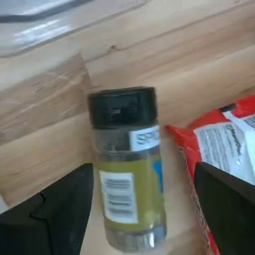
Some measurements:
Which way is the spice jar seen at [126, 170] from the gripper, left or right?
left

